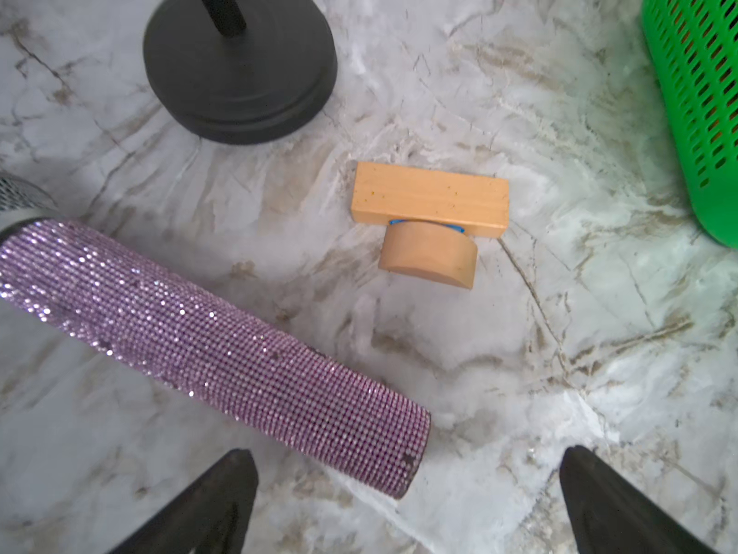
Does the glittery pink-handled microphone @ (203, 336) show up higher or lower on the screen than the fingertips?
The glittery pink-handled microphone @ (203, 336) is higher in the photo.
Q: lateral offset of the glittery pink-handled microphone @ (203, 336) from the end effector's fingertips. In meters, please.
Looks like 0.082 m left.
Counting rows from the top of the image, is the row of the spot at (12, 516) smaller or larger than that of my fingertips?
The row number is larger for the spot at (12, 516).
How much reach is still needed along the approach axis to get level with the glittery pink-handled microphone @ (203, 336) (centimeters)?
3.8 cm.
